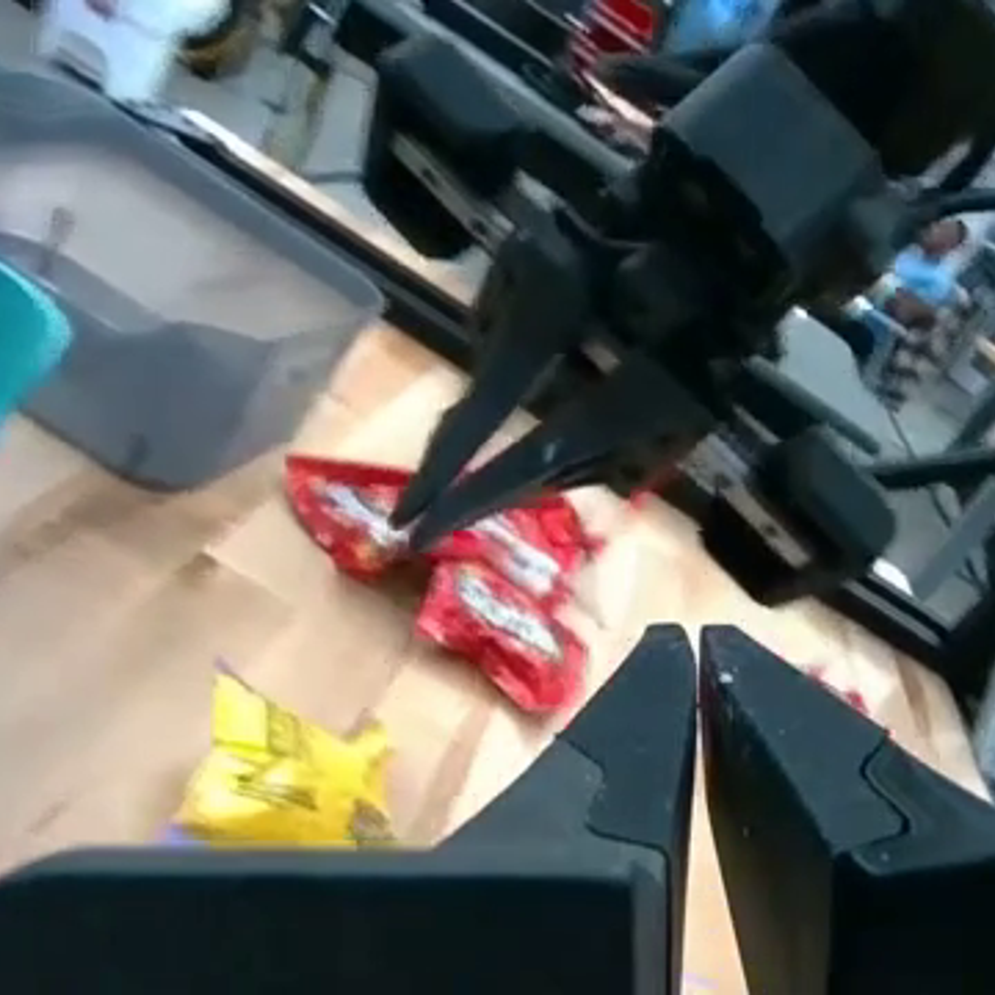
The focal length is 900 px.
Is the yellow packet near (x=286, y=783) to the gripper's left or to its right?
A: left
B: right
A

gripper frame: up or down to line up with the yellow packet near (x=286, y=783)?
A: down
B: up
A

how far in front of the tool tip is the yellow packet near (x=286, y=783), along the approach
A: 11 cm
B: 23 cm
A

